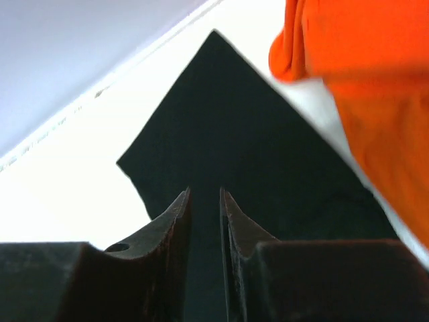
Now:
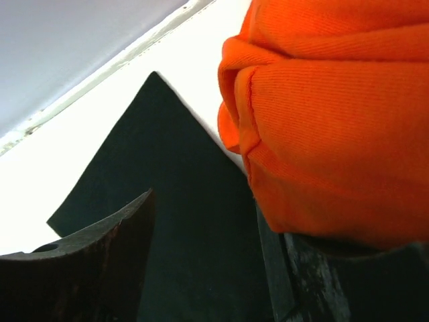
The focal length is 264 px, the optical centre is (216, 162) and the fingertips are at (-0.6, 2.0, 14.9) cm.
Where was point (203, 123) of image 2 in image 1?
[260, 73]
